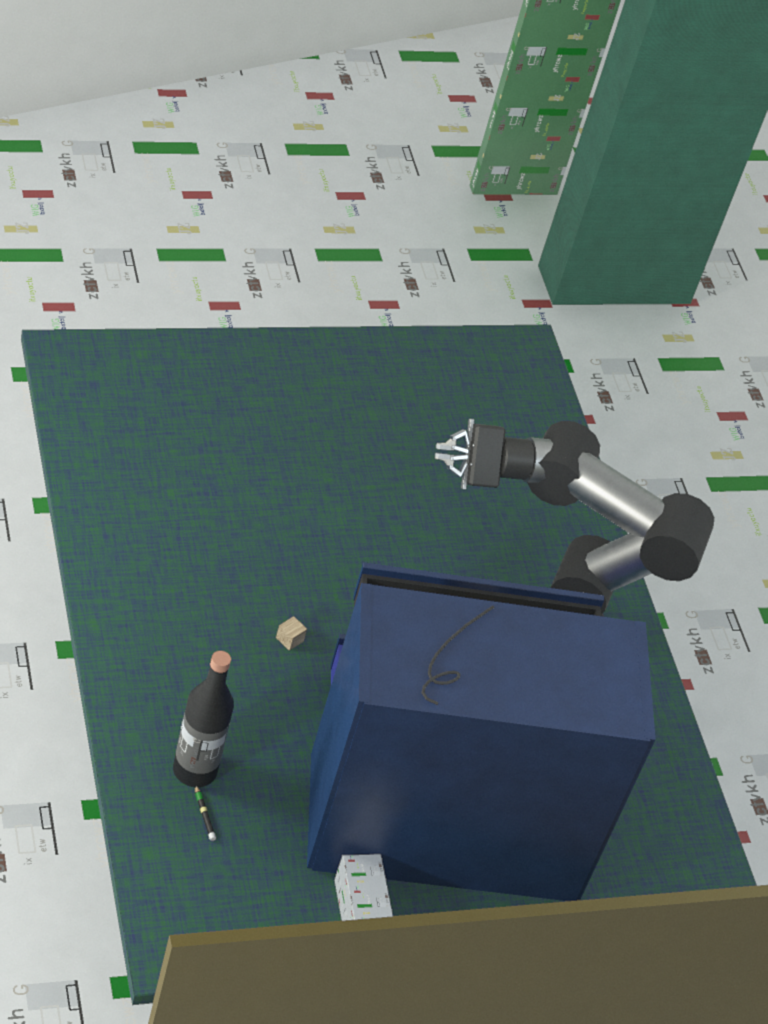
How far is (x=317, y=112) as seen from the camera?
624.9 centimetres

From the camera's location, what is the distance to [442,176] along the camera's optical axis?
20.256ft

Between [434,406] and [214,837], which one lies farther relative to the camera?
[434,406]

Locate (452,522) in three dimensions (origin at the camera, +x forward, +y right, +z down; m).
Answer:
(4.502, 0.129, 0.020)

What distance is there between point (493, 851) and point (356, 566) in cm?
71.9

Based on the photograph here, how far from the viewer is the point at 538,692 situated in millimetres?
3668

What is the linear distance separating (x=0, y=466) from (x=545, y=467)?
1.50 meters

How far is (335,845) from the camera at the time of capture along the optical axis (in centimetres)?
386.1

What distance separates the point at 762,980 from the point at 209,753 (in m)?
0.97

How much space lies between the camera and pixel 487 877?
3925 millimetres

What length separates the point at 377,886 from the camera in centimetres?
383.0

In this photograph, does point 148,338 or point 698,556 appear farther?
point 148,338

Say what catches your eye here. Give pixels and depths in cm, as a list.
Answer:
- cube (291, 633): 419.7 cm
- box (362, 888): 382.2 cm

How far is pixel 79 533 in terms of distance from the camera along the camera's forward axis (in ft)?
14.11

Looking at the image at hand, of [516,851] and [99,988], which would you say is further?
[99,988]

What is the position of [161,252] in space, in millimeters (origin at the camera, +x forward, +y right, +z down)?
(5767, -539, -628)

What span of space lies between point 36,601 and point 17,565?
0.10m

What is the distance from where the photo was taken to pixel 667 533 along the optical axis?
4.06 meters
